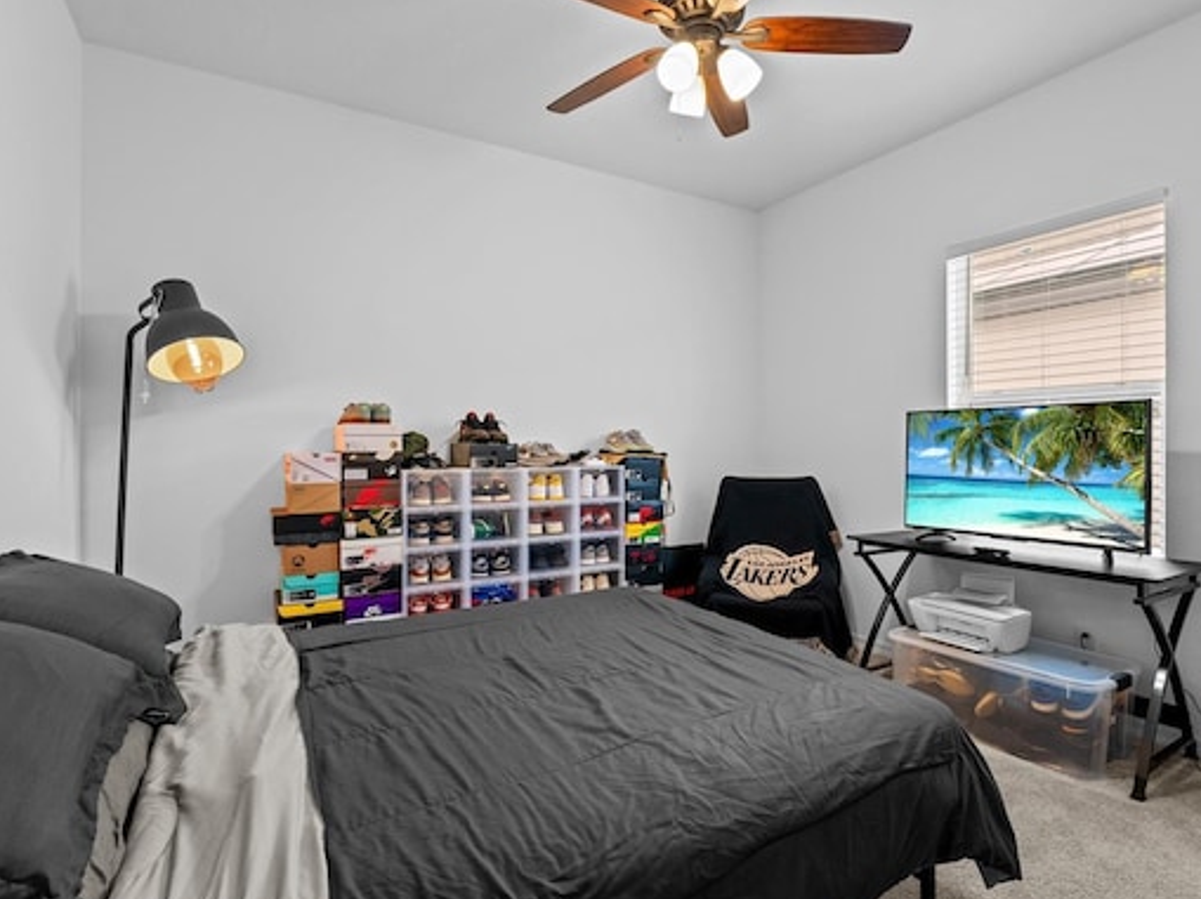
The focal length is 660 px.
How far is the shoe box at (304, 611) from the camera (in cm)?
274.4
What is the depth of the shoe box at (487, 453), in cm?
319.9
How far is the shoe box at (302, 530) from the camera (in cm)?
273.6
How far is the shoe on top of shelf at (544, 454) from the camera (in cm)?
340.5
